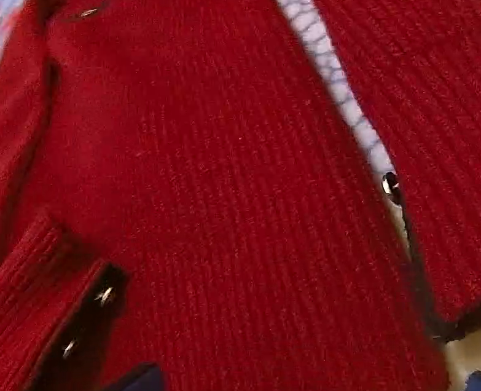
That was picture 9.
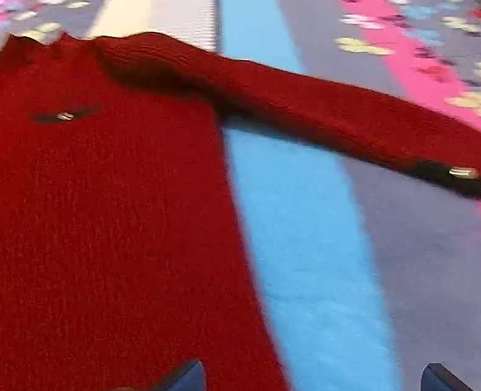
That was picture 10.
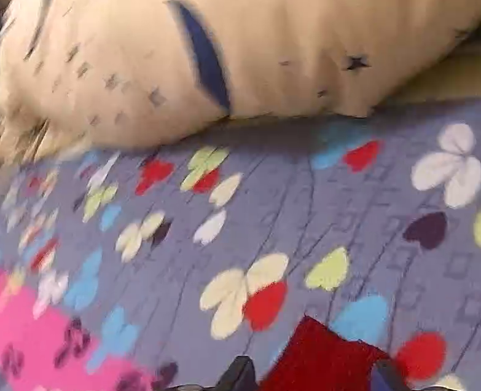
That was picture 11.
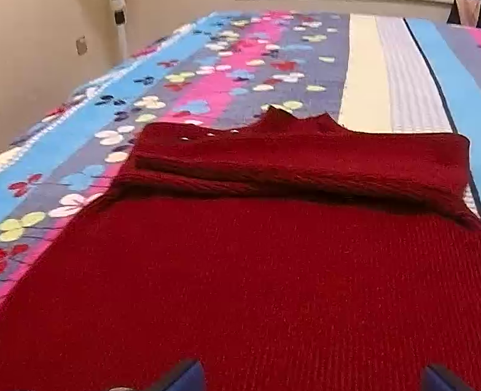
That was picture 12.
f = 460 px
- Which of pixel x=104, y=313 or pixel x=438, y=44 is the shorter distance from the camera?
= pixel x=104, y=313
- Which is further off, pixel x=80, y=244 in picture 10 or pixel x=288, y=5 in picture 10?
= pixel x=288, y=5 in picture 10
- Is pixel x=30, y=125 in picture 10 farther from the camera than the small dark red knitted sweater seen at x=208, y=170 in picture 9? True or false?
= True
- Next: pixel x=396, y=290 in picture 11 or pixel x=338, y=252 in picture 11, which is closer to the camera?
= pixel x=396, y=290 in picture 11
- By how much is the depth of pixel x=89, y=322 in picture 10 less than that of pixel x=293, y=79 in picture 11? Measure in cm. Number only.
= 6.8
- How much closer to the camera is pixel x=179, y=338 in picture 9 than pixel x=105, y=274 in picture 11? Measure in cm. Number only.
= 31.4
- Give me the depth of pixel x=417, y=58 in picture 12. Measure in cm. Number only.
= 112.0
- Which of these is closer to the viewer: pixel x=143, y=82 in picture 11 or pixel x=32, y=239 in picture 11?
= pixel x=143, y=82 in picture 11
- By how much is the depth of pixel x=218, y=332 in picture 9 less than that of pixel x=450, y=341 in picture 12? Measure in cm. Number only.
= 16.8
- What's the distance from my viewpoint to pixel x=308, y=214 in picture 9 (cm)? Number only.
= 16.9
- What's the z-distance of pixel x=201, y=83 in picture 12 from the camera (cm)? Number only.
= 99.2
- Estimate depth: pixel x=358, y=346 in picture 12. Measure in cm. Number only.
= 35.0
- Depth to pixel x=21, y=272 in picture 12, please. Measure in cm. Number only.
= 48.8
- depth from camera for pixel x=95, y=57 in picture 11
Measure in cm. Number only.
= 54.4
